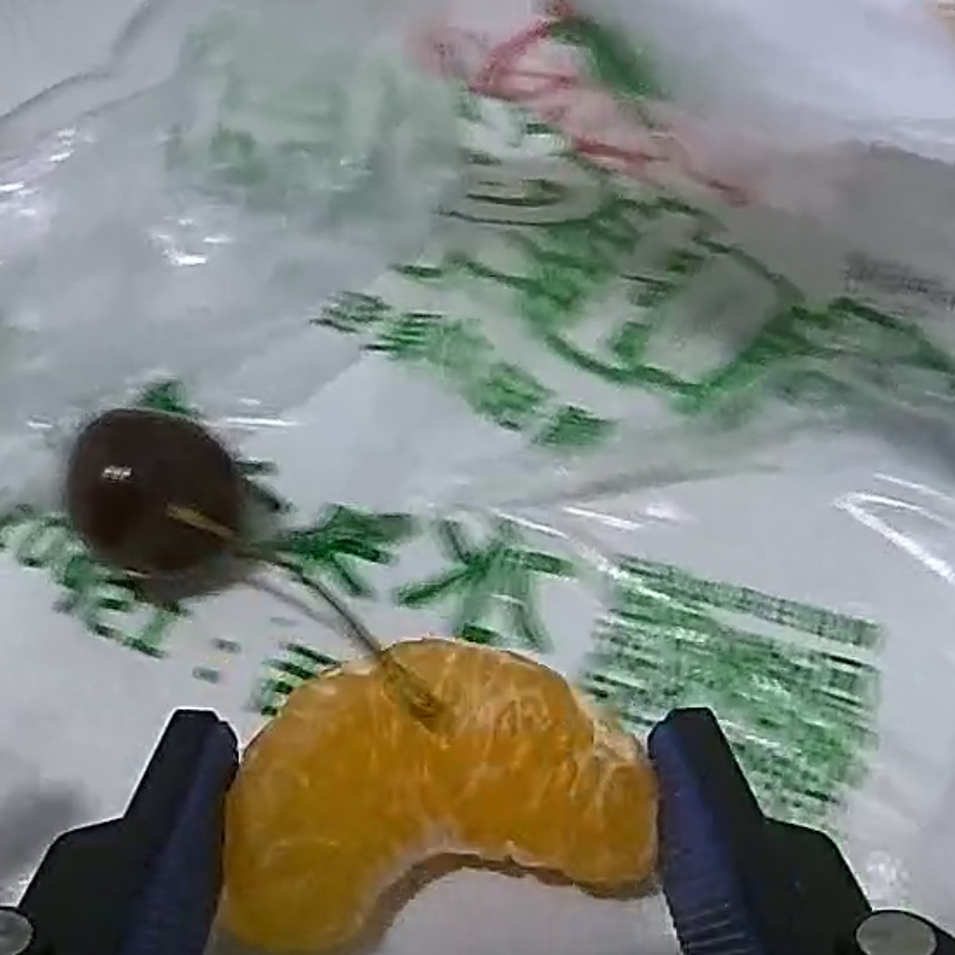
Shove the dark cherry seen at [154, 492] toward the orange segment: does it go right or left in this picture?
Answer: Right.
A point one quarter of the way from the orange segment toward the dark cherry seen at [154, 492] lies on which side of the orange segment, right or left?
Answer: Left.
